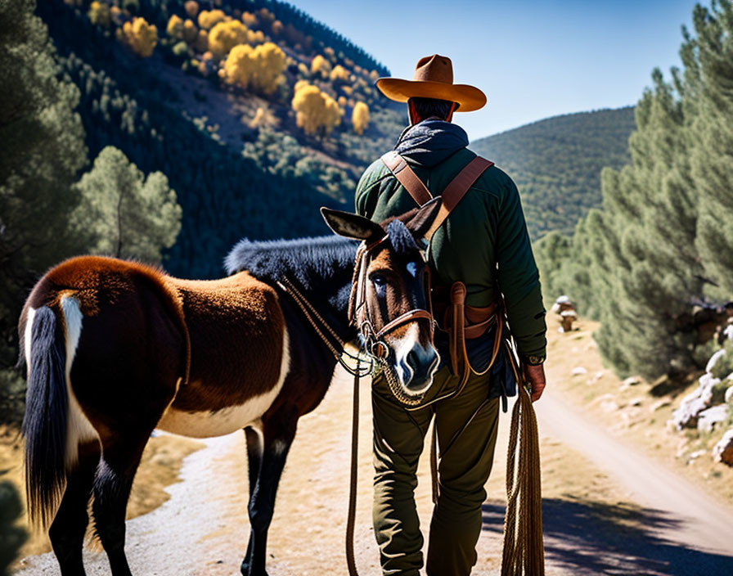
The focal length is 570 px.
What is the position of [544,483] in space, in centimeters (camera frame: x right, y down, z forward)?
(216, 238, 686)

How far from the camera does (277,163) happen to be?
66000 millimetres

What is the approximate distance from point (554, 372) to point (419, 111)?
1377 centimetres

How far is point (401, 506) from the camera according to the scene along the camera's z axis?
2.45 m

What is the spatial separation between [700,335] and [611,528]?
6.48 meters

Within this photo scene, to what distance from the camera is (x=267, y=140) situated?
74.5m

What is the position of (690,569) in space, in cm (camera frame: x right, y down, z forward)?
(239, 207, 416)

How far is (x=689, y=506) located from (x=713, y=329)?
527 centimetres

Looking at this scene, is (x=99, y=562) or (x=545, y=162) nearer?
(x=99, y=562)

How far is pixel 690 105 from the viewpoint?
10.8 meters

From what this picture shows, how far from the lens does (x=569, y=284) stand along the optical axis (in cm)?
2159

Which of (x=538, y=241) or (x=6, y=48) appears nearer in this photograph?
(x=6, y=48)

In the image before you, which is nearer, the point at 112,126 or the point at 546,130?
the point at 112,126

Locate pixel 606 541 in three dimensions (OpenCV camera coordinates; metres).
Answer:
(2.03, 2.15, 4.79)

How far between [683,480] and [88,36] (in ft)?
257

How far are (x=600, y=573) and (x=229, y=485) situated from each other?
4005mm

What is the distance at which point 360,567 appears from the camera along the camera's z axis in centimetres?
385

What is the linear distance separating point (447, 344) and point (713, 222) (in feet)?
24.6

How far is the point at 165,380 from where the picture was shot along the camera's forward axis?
8.75ft

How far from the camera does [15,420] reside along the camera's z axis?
24.0 ft

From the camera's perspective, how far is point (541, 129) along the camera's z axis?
61.5 m

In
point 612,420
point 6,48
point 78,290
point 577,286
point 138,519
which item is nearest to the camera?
point 78,290

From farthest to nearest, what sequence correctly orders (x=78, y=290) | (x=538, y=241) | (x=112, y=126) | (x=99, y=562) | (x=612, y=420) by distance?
(x=112, y=126) > (x=538, y=241) > (x=612, y=420) > (x=99, y=562) > (x=78, y=290)
